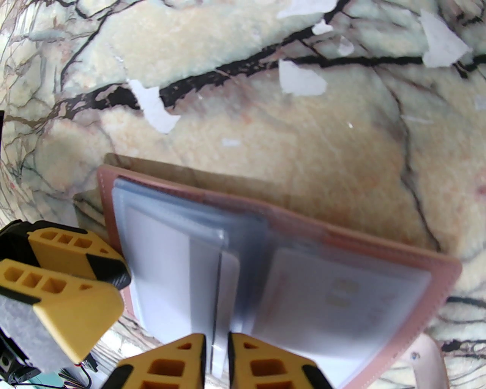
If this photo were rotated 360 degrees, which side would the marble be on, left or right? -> right
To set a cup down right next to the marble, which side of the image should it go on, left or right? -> right
